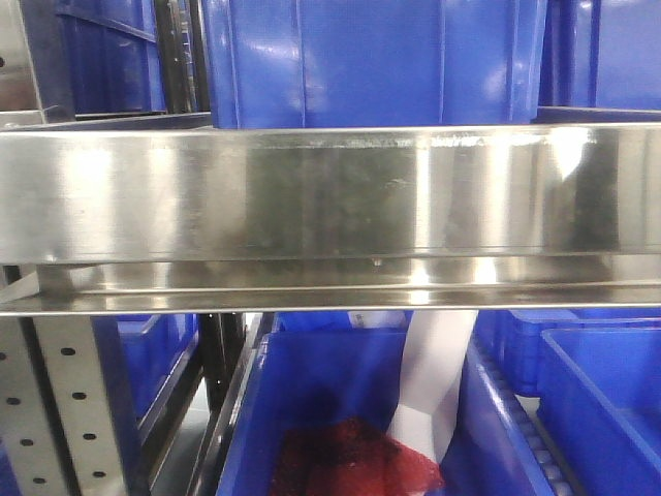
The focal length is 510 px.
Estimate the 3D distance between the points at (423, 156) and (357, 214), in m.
0.045
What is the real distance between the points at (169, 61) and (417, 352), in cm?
73.9
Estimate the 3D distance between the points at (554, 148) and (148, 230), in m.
0.215
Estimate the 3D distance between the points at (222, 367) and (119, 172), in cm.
107.4
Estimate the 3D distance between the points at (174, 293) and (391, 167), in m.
0.152
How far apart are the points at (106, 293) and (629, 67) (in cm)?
64.8
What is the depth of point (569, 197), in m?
0.266
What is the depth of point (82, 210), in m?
0.267
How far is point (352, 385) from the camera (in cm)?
90.1
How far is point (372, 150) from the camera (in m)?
0.259
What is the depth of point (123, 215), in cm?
26.7
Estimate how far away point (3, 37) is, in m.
0.357
